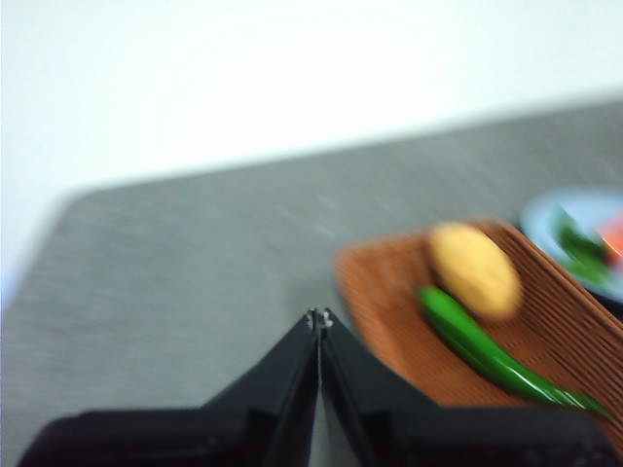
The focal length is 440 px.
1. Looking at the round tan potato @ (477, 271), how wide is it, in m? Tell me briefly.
0.060 meters, roughly.
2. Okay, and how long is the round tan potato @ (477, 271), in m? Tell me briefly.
Around 0.112 meters, longest side.
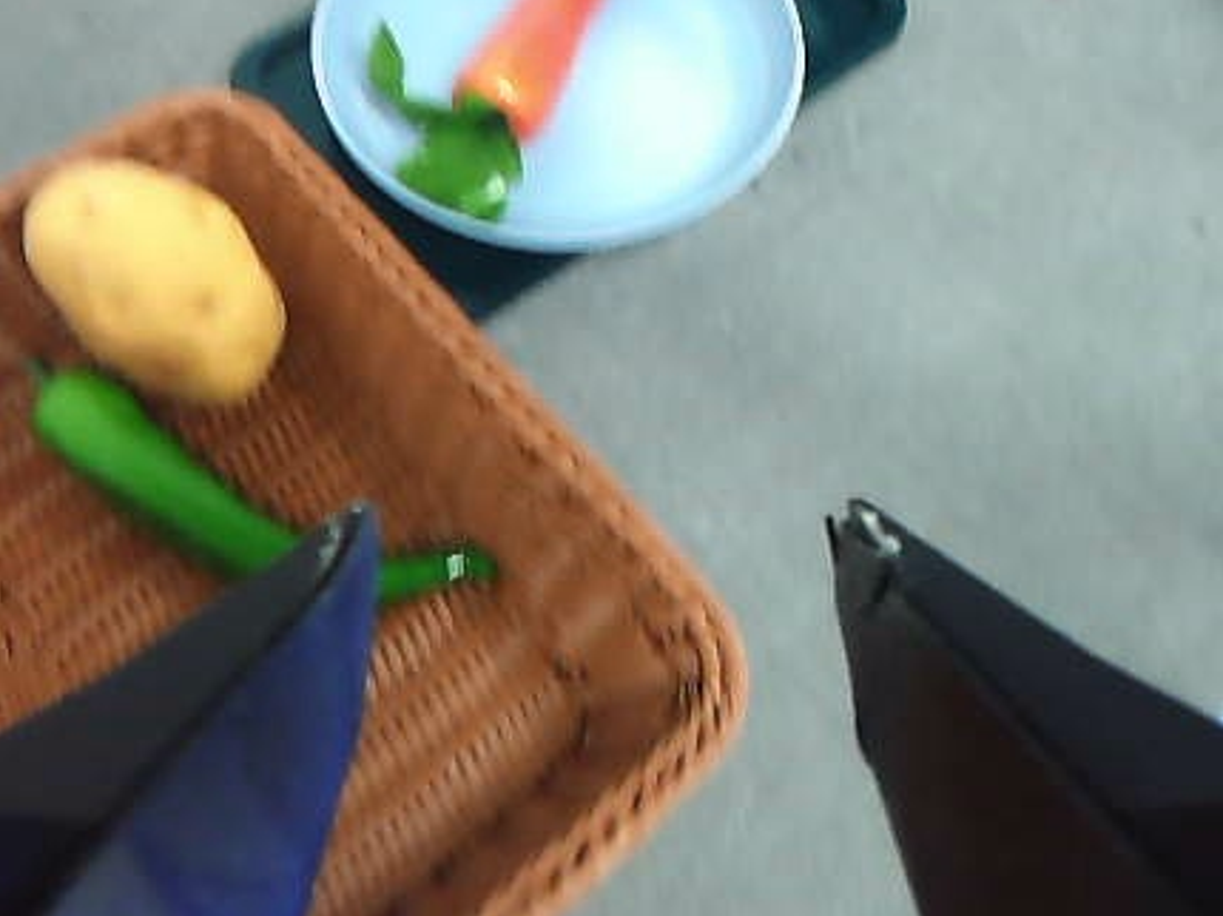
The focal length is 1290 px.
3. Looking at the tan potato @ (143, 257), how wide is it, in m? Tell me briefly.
0.062 meters, roughly.
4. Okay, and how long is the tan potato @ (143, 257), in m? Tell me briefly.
Around 0.095 meters, longest side.
